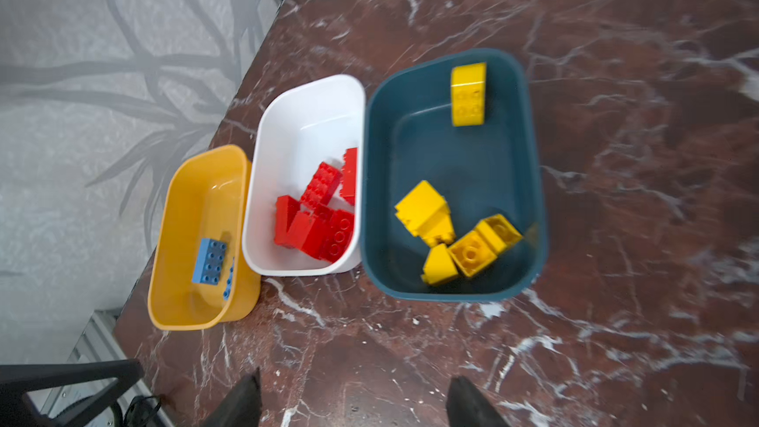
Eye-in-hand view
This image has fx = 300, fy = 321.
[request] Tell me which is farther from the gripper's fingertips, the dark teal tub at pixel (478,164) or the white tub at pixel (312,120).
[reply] the white tub
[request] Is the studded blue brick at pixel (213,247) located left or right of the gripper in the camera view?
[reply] left
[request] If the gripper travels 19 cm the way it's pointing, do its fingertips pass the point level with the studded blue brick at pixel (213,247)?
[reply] no
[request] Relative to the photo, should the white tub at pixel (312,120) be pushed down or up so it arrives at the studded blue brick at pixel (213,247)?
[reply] down
